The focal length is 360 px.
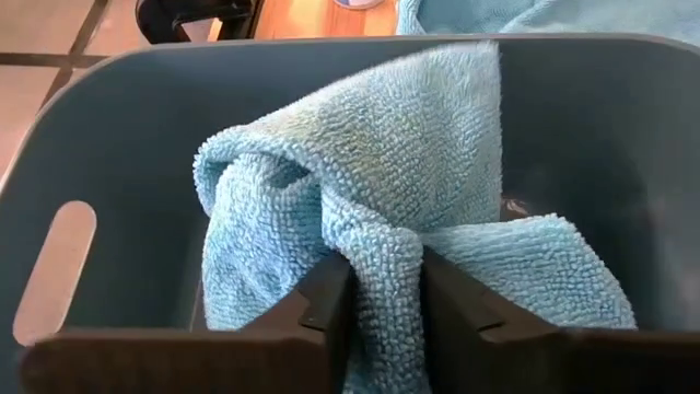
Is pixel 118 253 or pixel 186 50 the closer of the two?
pixel 186 50

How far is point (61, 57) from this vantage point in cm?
159.4

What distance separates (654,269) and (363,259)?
0.154 meters

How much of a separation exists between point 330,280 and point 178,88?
0.464 feet

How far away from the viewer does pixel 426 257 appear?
9.4cm

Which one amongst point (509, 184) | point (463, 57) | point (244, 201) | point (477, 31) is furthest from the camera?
point (477, 31)

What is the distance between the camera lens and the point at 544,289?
0.096m

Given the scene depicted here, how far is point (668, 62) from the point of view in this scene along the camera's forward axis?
0.125 metres

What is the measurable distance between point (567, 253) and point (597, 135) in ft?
0.303

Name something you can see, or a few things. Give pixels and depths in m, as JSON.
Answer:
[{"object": "slate-blue plastic tub", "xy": [98, 142], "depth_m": 0.166}]

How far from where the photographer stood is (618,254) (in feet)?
0.584

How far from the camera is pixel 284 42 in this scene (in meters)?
0.147

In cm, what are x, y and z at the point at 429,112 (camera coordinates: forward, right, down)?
(11.3, 2.5, -2.8)

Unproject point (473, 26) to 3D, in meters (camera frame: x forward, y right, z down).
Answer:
(0.260, 0.089, -0.128)

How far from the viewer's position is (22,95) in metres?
1.530

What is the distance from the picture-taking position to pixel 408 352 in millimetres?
83

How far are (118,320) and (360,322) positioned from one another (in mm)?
155

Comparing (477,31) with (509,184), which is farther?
(477,31)
